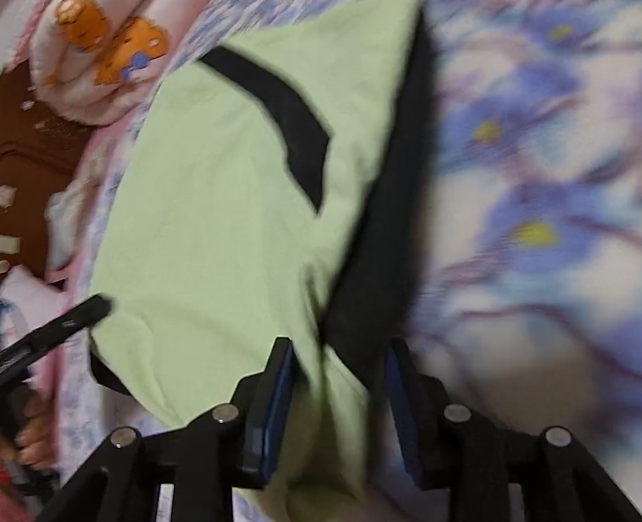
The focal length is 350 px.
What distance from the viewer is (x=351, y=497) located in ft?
0.363

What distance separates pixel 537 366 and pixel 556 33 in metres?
0.135

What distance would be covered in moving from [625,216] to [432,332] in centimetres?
7.8

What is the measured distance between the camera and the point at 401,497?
0.103 meters

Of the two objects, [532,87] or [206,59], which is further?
[206,59]

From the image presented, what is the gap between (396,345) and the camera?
106mm

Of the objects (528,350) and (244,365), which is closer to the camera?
(528,350)

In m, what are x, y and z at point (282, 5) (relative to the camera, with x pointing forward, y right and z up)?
(0.262, -0.040, 0.241)

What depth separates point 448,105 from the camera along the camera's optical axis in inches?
5.08

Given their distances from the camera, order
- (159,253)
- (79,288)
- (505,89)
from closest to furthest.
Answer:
1. (505,89)
2. (159,253)
3. (79,288)

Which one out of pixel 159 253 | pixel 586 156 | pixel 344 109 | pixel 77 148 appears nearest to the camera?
pixel 586 156

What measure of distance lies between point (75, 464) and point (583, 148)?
0.631 meters

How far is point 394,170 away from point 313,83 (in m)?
0.089

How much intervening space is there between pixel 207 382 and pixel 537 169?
174 mm

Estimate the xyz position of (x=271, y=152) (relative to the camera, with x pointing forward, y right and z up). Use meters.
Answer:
(0.186, -0.028, 0.061)

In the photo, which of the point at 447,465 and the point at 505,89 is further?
the point at 505,89

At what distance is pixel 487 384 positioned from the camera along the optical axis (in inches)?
3.78

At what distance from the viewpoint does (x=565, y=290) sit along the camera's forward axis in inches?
3.39

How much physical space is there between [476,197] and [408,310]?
0.048 m

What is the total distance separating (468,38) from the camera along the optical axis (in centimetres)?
12.7

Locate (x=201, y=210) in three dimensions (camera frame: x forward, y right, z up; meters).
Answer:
(0.220, -0.080, 0.033)

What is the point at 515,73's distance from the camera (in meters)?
0.110

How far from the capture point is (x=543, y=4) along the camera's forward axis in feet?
0.335
